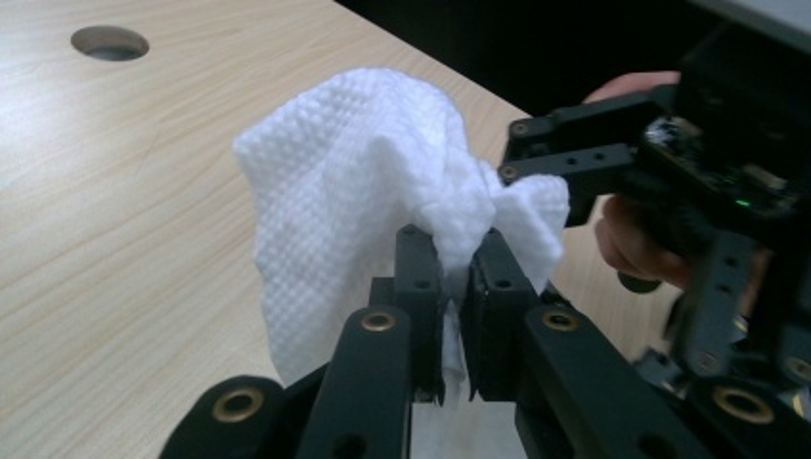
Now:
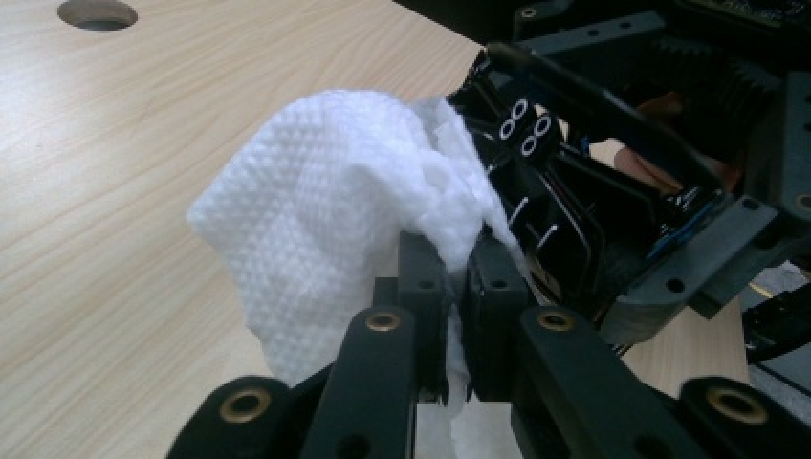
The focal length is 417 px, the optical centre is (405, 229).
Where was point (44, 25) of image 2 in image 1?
[57, 54]
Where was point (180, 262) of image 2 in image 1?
[179, 306]
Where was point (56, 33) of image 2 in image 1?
[68, 62]
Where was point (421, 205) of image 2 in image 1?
moved
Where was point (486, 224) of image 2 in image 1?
moved
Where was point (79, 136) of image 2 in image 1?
[85, 171]
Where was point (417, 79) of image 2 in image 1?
hidden
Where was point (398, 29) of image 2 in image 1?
[402, 67]
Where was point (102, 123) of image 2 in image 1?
[108, 157]
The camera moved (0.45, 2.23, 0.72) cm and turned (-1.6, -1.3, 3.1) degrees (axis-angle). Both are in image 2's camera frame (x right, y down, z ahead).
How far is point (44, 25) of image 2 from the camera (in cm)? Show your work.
Same point in image 1: (57, 54)
Lens distortion: small
Without the rotation = (57, 54) rotated by (1.6, 1.3, -3.1) degrees = (60, 62)
Disparity in y = 62 − 25 = 37 px
Pixels from centre = 62 − 229 = -167 px
Depth = (focal length × move down − pixels from centre × move ahead) ÷ disparity = (417 × 2.23 − (-167) × 0.72) ÷ 37 = (929.91 − (-120.24)) ÷ 37 = 1050.15 ÷ 37 = 28.4 cm
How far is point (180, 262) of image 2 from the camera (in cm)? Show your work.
Same point in image 1: (179, 306)
Lens distortion: small
Without the rotation = (179, 306) rotated by (1.6, 1.3, -3.1) degrees = (196, 305)
Disparity in y = 305 − 262 = 43 px
Pixels from centre = 305 − 229 = 76 px
Depth = (focal length × move down − pixels from centre × move ahead) ÷ disparity = (417 × 2.23 − 76 × 0.72) ÷ 43 = (929.91 − 54.72) ÷ 43 = 875.19 ÷ 43 = 20.4 cm
